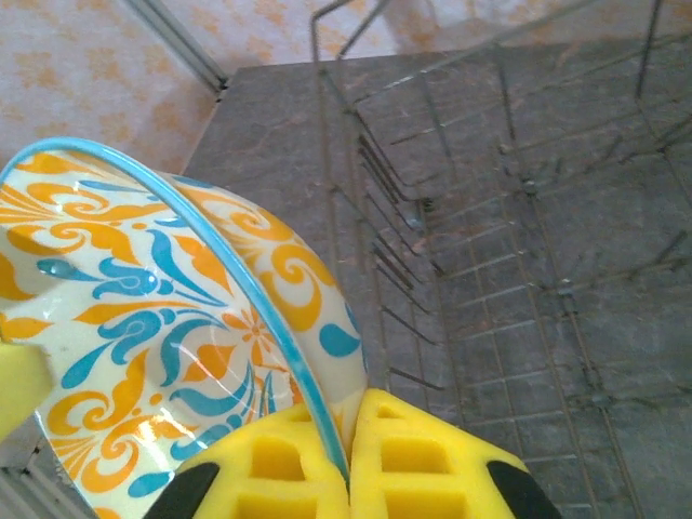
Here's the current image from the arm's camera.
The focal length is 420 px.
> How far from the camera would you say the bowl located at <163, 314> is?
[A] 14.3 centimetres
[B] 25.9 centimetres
[A]
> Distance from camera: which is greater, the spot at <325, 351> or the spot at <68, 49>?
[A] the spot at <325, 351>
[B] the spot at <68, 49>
[B]
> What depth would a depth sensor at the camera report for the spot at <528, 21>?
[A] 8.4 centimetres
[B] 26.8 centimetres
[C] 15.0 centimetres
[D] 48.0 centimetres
[D]
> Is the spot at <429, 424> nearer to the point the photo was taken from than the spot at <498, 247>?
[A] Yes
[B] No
[A]
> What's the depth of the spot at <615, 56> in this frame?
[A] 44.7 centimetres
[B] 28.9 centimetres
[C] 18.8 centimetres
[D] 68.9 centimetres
[A]
